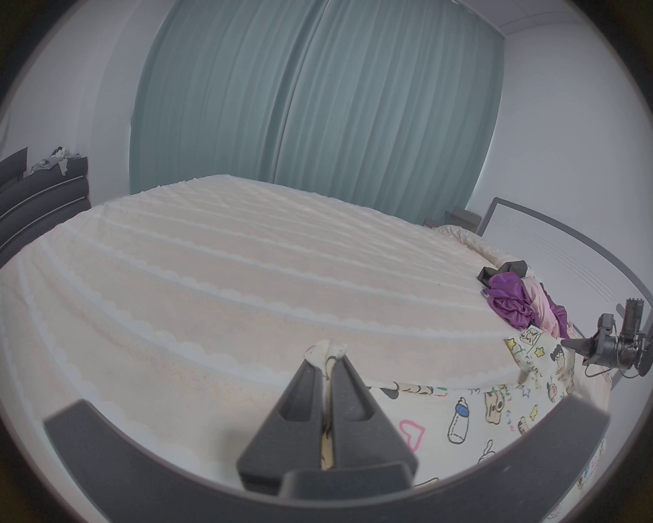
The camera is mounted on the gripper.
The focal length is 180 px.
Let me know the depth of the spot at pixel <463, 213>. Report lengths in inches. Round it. 52 inches.
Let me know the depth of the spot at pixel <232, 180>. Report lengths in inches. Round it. 31 inches.
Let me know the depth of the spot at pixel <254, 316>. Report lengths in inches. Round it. 7 inches.
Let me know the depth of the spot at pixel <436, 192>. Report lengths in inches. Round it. 53 inches.
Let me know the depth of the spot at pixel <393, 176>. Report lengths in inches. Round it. 49 inches.
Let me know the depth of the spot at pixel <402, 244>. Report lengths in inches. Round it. 21 inches.
